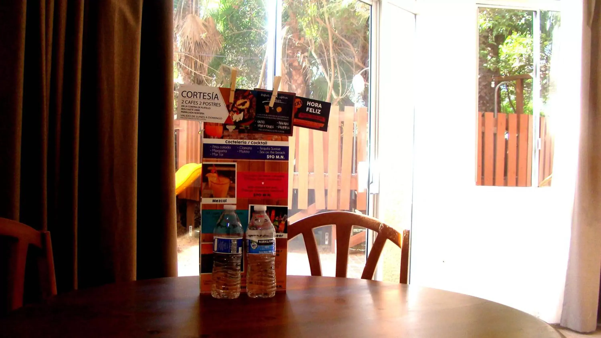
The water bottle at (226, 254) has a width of 0.06 metres.
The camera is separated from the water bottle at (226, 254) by 1.15 metres.
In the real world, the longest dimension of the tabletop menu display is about 0.44 metres.
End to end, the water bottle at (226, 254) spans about 0.20 metres.
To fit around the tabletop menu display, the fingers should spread 0.18 metres.
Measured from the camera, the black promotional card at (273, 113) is 1.23 metres away.
